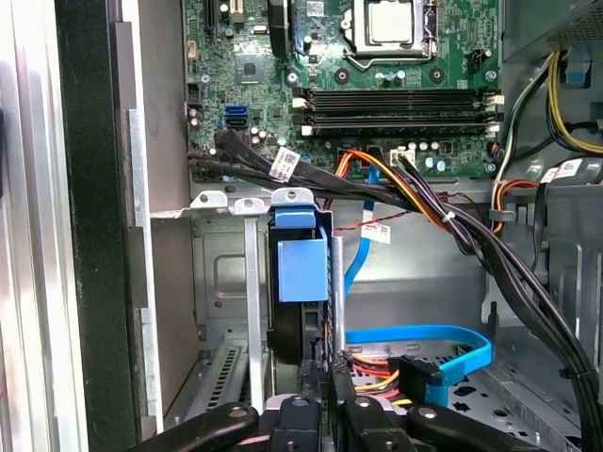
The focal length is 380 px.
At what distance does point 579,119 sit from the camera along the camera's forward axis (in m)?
0.307

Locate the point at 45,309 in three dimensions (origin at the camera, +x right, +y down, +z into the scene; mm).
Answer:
(-216, 66, 313)

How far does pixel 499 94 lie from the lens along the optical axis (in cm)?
28.1

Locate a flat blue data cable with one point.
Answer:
[424,333]

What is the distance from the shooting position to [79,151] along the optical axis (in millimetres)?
133

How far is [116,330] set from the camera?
13.9 cm

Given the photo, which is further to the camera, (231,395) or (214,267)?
(214,267)

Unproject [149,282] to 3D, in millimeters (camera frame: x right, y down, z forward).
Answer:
(-59, 20, 145)

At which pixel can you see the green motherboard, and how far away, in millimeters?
(396, 56), 286 millimeters

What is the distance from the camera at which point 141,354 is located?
5.77 inches

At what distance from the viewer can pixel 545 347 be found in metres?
0.259

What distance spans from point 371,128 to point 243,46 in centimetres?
11.7

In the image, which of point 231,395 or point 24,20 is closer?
point 231,395

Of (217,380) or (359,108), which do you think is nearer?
(217,380)

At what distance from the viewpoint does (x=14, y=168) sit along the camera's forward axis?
0.302 m

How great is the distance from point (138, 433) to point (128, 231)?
0.079m

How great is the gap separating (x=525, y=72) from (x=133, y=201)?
31.6cm

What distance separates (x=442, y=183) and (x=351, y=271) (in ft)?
0.378

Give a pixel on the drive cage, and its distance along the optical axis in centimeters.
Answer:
(227, 283), 31.0 centimeters

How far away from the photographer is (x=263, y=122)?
0.942 ft
